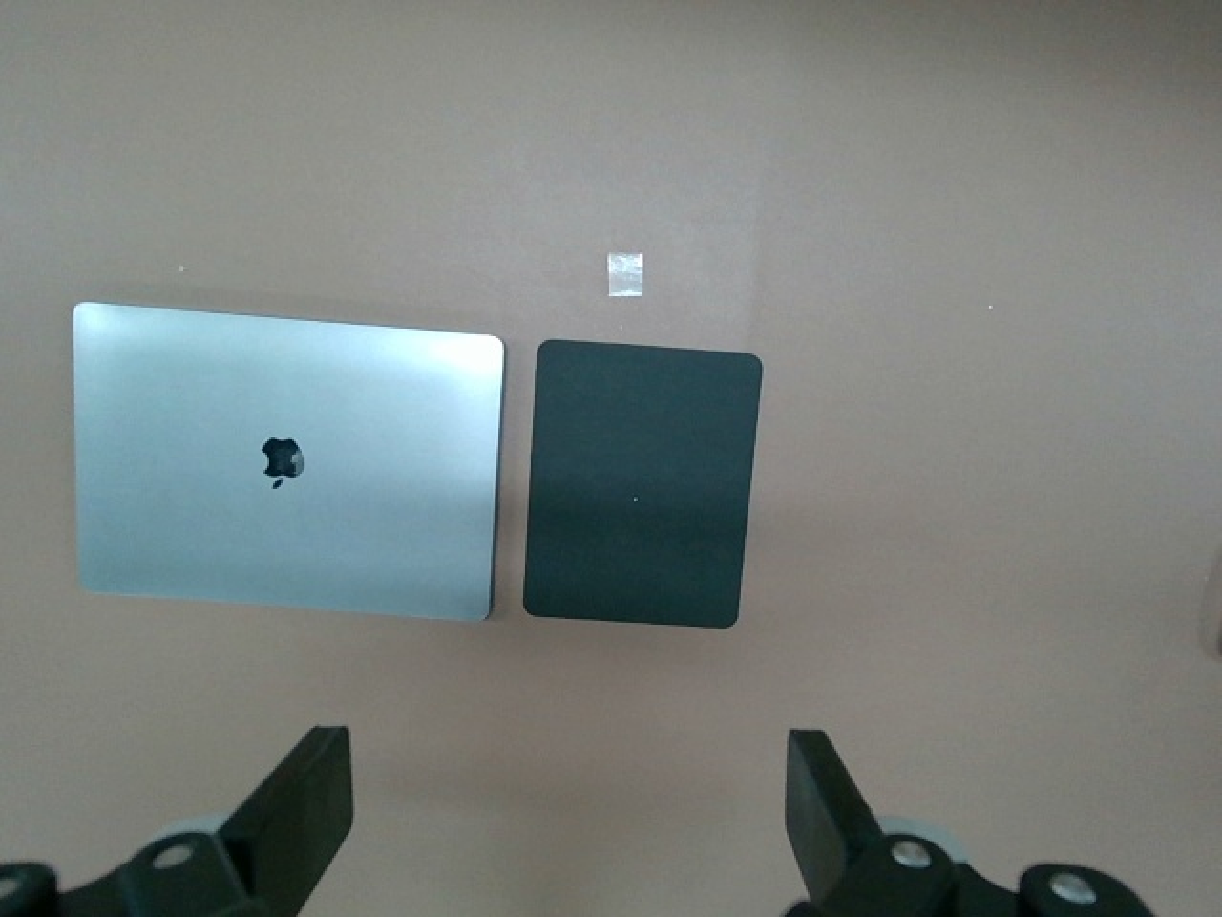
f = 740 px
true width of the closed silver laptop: 8.2 inches
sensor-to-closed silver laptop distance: 20.9 inches
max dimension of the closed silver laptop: 12.0 inches
